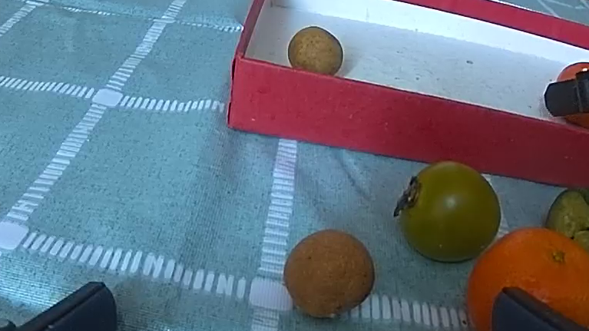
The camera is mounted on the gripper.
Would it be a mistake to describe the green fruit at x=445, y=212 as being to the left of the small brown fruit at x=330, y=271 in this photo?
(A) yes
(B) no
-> (A)
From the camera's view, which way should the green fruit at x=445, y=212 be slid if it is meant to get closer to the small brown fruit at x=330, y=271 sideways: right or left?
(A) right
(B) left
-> (B)
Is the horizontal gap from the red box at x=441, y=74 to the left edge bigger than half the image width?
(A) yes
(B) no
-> (A)
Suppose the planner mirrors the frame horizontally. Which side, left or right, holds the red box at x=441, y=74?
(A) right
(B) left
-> (B)
